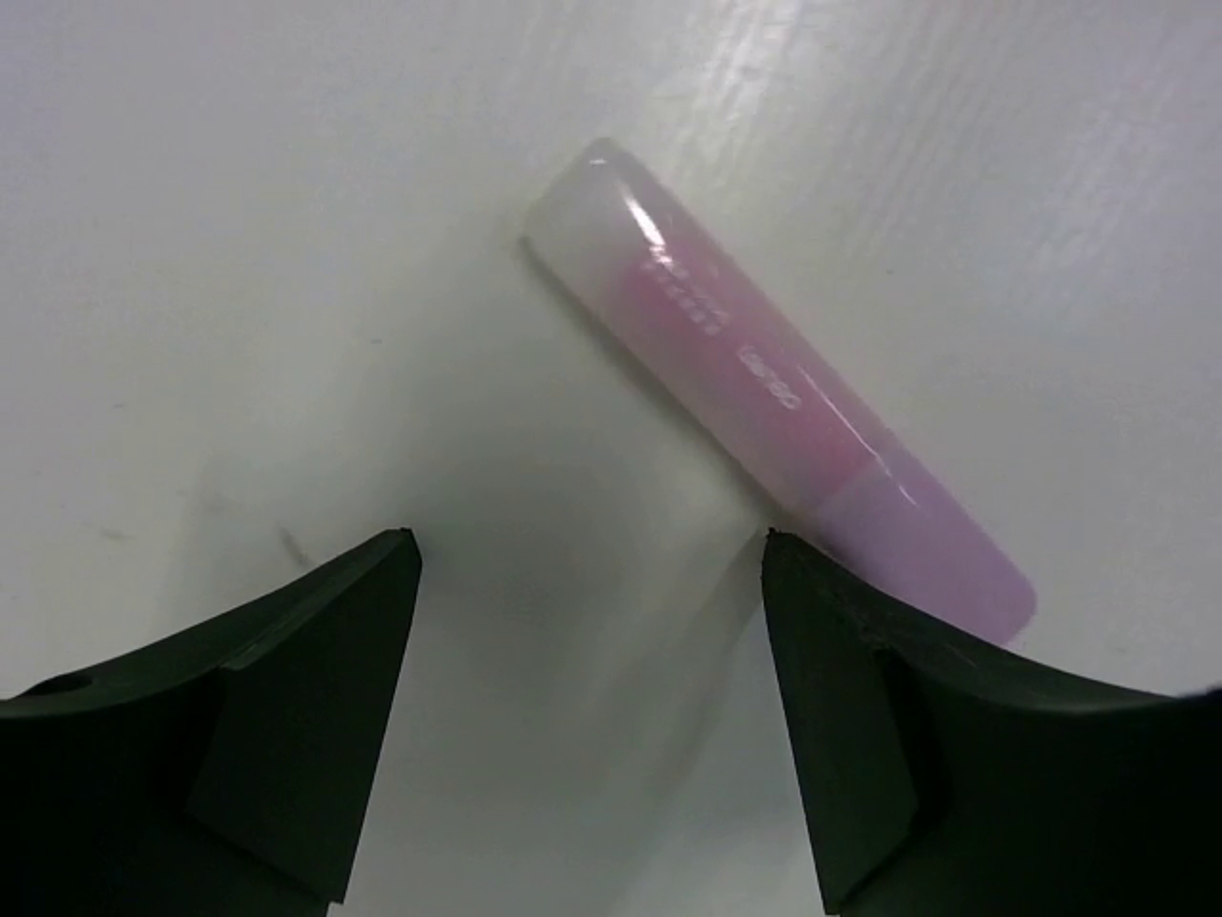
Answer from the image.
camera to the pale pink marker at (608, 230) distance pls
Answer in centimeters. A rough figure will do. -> 13 cm from the camera.
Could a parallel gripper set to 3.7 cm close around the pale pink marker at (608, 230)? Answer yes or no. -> yes
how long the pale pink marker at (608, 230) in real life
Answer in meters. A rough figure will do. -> My estimate is 0.12 m.
